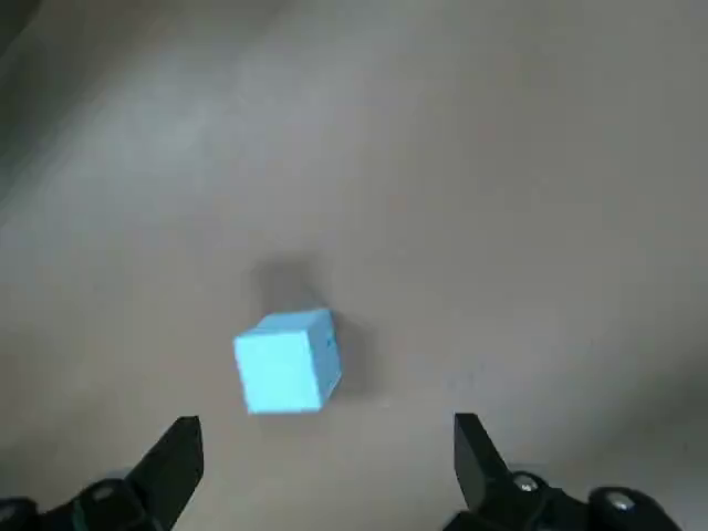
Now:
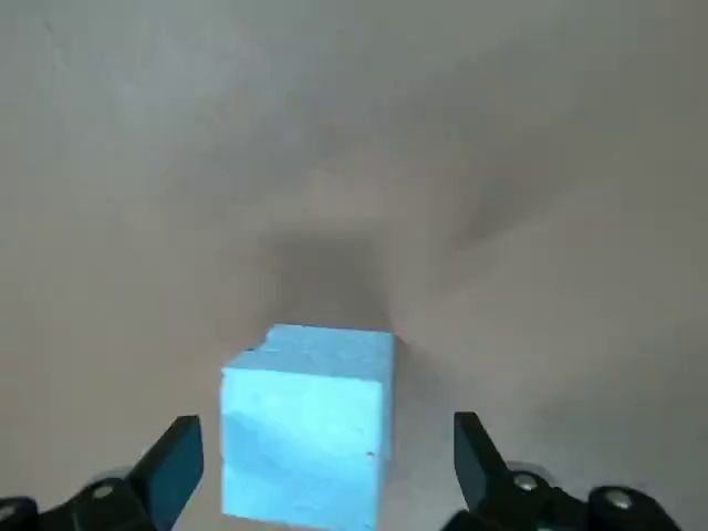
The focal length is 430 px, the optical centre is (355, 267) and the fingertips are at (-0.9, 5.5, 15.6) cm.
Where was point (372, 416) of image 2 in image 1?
[307, 348]
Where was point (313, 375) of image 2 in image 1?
[278, 334]
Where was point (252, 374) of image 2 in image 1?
[249, 339]
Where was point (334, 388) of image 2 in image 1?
[288, 337]
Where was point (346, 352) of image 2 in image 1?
[299, 321]
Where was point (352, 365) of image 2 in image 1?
[297, 325]
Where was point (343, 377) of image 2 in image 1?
[291, 331]
